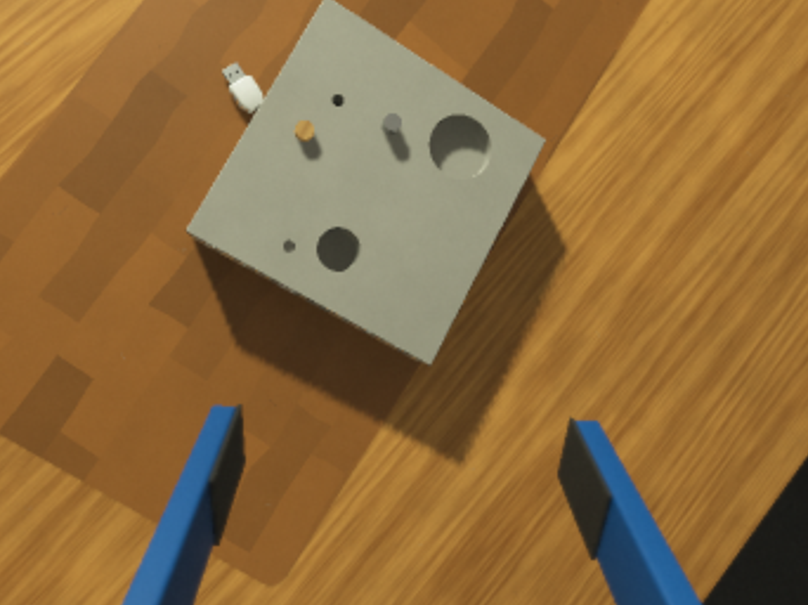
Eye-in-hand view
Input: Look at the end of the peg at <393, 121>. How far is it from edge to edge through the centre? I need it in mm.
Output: 12 mm
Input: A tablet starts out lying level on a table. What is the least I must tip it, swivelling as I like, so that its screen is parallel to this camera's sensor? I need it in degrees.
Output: 15 deg
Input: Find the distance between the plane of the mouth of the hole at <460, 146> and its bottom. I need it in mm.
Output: 11 mm
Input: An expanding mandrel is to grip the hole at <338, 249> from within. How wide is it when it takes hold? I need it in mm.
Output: 29 mm
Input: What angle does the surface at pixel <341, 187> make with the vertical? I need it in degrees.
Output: 90 deg
